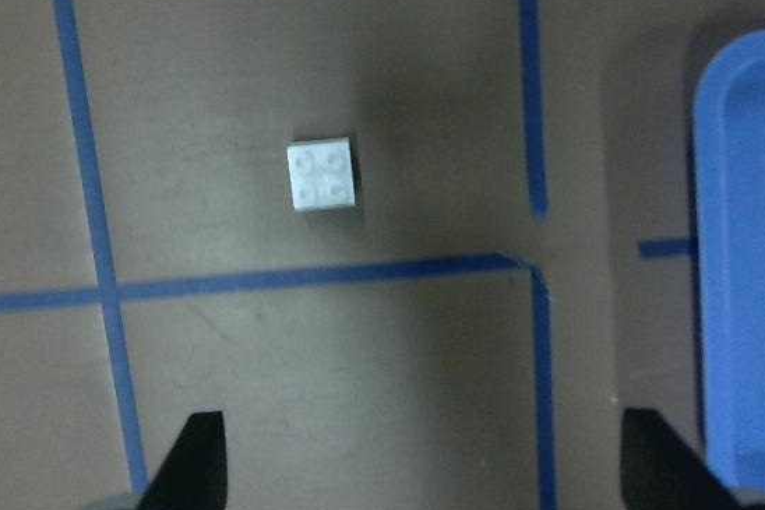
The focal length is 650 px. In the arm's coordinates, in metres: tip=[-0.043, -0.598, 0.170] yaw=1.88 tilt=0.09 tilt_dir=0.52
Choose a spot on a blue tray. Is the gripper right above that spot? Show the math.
Blue tray: pixel (758, 91)
Going straight down, the gripper lands at: (392, 223)
Offset right in the image ≈ 0.190 m
Offset up in the image ≈ 0.068 m
Image right, in the arm's axes = (cos(yaw), sin(yaw)) = (cos(1.88), sin(1.88)) = (-0.304, 0.953)
Image up, in the arm's axes = (-sin(yaw), cos(yaw)) = (-0.953, -0.304)
Move = offset right × image right + offset up × image up = 0.190 × (-0.304, 0.953) + 0.068 × (-0.953, -0.304) = (-0.123, 0.160) m
New position = tip + move = (-0.043, -0.598) + (-0.123, 0.160) = (-0.166, -0.438) m
Distance to move = √((-0.123)² + 0.160²) = 0.202 m
Lined up (within 0.02 m)? 0.202 ≥ 0.02, so no
